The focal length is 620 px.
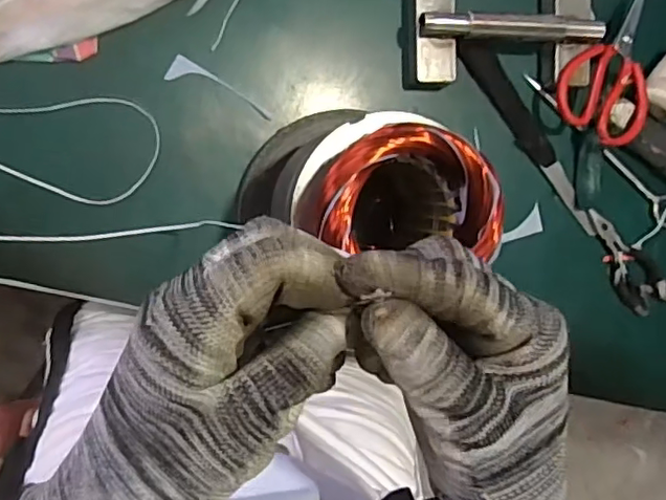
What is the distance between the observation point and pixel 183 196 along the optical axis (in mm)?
545

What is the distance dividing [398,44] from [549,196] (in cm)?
21.0

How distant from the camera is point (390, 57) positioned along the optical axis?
1.910 ft

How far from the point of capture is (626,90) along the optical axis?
0.620 meters

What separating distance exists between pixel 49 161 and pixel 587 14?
1.708ft

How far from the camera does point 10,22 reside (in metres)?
0.472

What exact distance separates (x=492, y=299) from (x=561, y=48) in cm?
45.5

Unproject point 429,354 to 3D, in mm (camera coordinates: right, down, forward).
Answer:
(31, 35, 213)

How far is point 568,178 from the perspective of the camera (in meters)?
0.635

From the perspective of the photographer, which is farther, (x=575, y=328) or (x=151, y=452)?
(x=575, y=328)

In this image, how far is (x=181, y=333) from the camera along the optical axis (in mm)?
196

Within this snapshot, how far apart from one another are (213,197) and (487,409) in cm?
37.8

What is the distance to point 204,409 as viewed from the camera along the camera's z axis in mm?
202

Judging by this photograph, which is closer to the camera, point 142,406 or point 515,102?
point 142,406

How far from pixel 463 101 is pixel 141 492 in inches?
19.46

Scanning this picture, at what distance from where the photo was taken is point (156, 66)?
0.526 m

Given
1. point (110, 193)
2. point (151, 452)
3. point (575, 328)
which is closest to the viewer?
point (151, 452)

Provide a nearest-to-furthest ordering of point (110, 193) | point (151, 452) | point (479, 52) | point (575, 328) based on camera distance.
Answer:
1. point (151, 452)
2. point (110, 193)
3. point (479, 52)
4. point (575, 328)

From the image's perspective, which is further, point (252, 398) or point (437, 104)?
point (437, 104)

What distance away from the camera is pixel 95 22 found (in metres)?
0.490

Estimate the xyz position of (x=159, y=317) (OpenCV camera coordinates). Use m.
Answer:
(-0.057, 0.022, 0.199)

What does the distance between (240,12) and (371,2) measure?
0.410ft

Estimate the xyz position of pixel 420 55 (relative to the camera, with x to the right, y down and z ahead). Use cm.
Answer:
(7.7, -17.8, 56.3)
